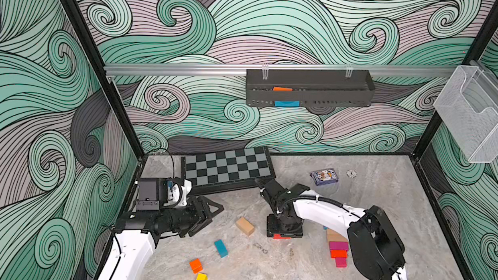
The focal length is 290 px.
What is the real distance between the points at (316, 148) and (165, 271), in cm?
75.4
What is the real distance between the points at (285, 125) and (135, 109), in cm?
58.4
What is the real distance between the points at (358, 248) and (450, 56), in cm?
77.9
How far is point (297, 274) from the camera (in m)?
0.904
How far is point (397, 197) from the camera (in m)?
1.102
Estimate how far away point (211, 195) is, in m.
1.095
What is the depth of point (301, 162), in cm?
121.3
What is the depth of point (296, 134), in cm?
121.4
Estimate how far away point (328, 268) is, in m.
0.918
